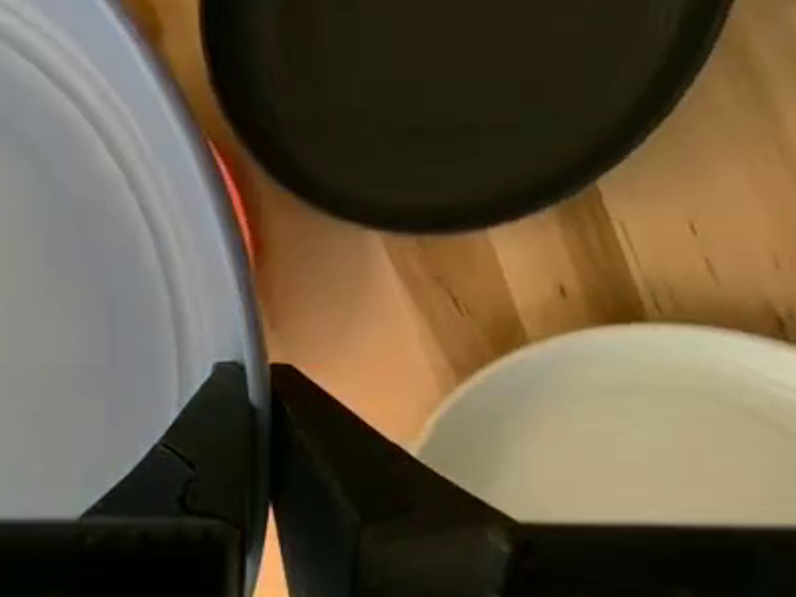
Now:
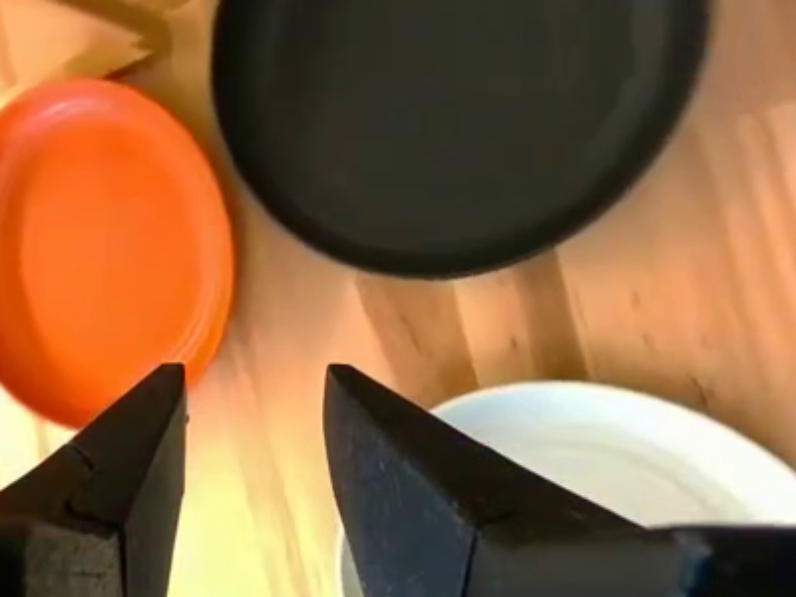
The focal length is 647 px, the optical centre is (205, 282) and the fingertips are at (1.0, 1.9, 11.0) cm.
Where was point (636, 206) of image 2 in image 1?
[683, 122]
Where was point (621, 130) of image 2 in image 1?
[654, 44]
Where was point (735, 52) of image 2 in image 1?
out of view
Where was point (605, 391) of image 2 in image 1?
[668, 330]
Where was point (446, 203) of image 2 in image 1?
[470, 150]
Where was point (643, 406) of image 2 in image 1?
[713, 343]
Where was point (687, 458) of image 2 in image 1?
[771, 391]
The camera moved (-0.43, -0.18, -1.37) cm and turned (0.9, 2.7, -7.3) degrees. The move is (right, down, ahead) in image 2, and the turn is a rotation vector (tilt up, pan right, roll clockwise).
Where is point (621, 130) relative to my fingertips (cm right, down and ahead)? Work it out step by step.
In image 1: (654, 44)
Lens distortion: small
Without the rotation = (654, 44) rotated by (-0.9, -2.7, 7.3) degrees = (633, 118)
Parallax in x = 633 - 621 = 12 px
Pixels from centre = 633 - 205 = 428 px
Depth = (focal length × move right - pixels from centre × move ahead) / parallax = (647 × (-0.43) - 428 × (-1.37)) / 12 = (-278.21 - (-586.36)) / 12 = 308.15 / 12 = 25.7 cm
Right of the camera ≈ 16.8 cm
Down from the camera ≈ -6.1 cm
Offset = (right, down, depth) - fingertips = (16.8, -6.1, 25.7) - (1.0, 1.9, 11.0) = (15.8, -8.0, 14.7) cm
Between the fingers? no
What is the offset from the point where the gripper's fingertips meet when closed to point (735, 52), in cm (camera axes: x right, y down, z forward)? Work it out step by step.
In image 1: out of view, so can't triangulate
Depth ≈ 24.1 cm
Right of the camera ≈ 20.1 cm
Down from the camera ≈ -8.7 cm
Offset = (right, down, depth) - fingertips = (20.1, -8.7, 24.1) - (1.0, 1.9, 11.0) = (19.1, -10.6, 13.1) cm
Between the fingers? no
